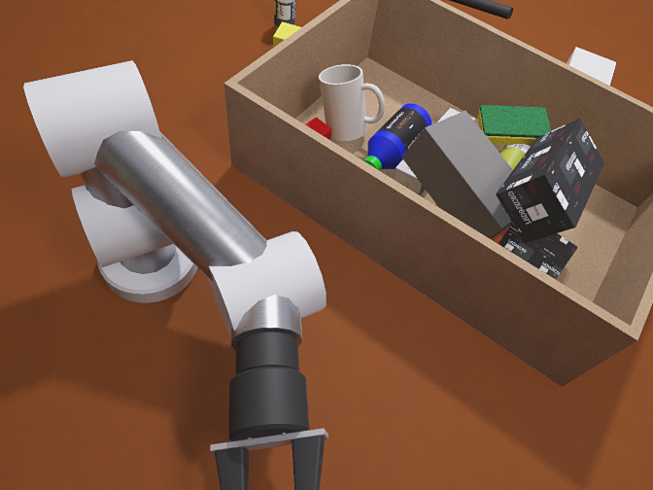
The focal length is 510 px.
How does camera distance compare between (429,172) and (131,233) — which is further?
(429,172)

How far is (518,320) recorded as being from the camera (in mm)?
651

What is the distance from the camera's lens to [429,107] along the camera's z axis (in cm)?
96.1

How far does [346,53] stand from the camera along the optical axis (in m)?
0.934

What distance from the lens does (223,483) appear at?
0.474 metres

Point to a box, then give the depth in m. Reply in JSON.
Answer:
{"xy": [462, 172], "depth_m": 0.674}

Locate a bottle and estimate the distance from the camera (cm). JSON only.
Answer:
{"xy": [396, 136], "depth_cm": 81.9}

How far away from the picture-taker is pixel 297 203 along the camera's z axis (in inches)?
31.26

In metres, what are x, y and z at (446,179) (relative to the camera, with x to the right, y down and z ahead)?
(0.165, -0.090, 0.696)

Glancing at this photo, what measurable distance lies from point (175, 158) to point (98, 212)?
0.367ft

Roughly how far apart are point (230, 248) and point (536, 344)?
41.6 cm

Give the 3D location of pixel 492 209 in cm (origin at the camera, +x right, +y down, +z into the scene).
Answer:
(21.8, -4.7, 66.2)

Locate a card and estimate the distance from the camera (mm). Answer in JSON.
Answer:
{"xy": [540, 251], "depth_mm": 666}

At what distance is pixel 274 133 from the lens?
706 millimetres

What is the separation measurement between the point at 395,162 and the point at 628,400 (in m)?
0.480

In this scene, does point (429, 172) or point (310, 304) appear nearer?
point (310, 304)

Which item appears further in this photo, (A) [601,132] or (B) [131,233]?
(A) [601,132]

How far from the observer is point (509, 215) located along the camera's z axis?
2.062 feet

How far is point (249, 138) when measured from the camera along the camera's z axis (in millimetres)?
754

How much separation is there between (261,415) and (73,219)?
46.9 cm
